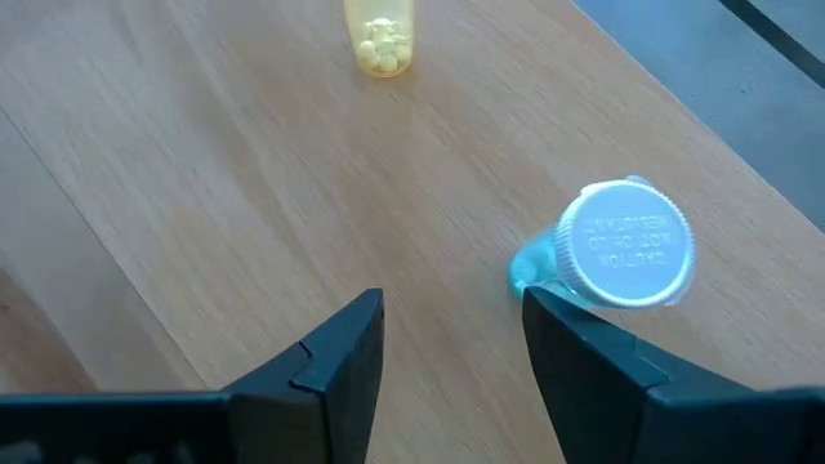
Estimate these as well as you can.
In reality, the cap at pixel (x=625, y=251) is 2.7 cm wide.
